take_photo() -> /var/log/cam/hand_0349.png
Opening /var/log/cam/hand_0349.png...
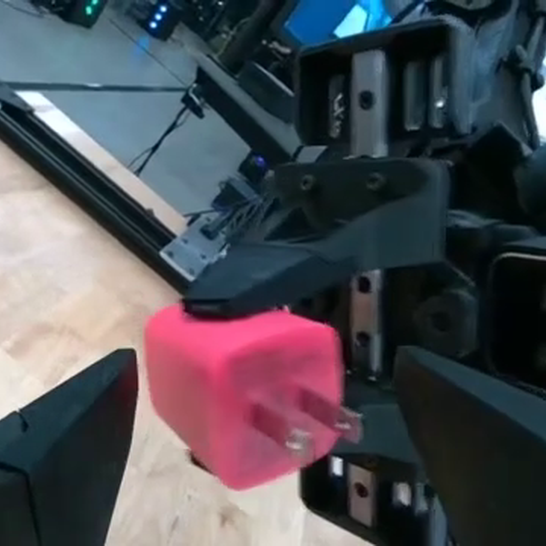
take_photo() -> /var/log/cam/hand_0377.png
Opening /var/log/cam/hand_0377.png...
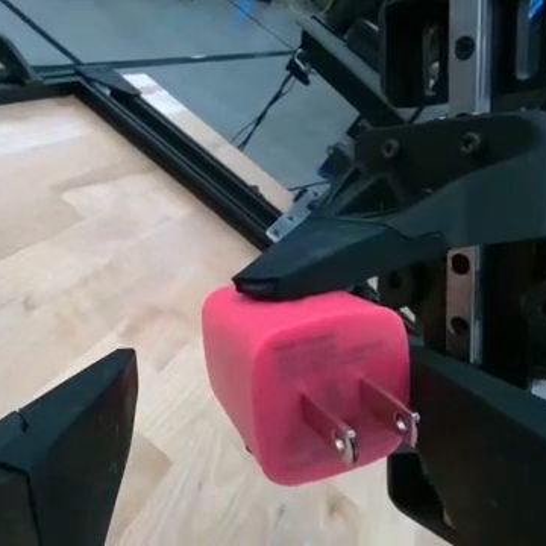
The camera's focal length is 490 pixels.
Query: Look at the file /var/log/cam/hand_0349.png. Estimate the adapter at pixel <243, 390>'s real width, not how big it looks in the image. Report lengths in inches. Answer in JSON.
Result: {"value_in": 1.9}
